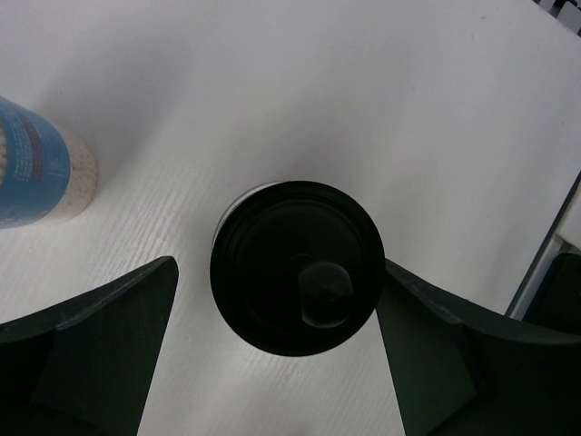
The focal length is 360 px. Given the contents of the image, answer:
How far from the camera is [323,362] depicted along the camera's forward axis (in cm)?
23.4

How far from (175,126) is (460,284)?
0.216 meters

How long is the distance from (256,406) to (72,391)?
171 millimetres

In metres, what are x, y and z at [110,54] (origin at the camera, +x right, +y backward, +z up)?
(-0.103, -0.205, 0.099)

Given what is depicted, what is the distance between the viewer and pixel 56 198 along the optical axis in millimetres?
164

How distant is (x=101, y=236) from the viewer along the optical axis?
0.209 meters

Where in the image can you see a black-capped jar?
(297, 268)

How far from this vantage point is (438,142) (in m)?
0.237

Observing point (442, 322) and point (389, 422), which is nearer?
point (442, 322)

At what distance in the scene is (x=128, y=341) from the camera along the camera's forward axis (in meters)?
0.107

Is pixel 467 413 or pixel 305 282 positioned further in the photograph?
pixel 305 282

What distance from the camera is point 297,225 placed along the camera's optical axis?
4.48 inches

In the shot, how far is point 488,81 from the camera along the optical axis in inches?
9.47

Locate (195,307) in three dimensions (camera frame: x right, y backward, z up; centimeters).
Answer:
(-5.7, -21.9, -5.2)

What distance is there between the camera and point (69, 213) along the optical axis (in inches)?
7.53

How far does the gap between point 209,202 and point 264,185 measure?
0.035 metres

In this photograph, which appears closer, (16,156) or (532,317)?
(16,156)

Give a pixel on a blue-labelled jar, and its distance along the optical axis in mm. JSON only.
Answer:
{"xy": [32, 163], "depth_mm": 136}

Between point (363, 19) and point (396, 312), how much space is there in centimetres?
19.4
